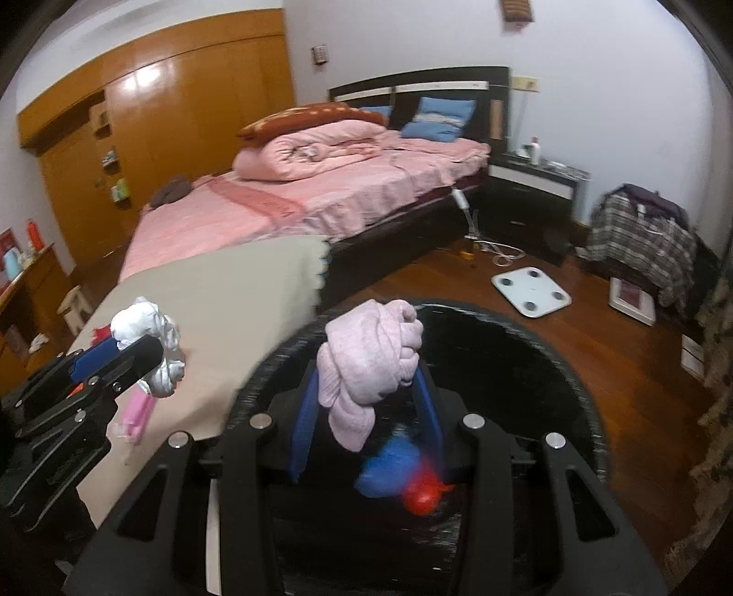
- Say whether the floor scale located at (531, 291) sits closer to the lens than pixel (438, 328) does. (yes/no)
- no
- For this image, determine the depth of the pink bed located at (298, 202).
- 93.9 centimeters
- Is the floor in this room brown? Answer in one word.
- Yes
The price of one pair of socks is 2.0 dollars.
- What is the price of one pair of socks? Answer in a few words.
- 2.0 dollars
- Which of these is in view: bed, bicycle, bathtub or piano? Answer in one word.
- Bed
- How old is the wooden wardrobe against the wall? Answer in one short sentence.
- I can't tell its age from the photo.
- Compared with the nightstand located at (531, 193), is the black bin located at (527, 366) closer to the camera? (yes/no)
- yes
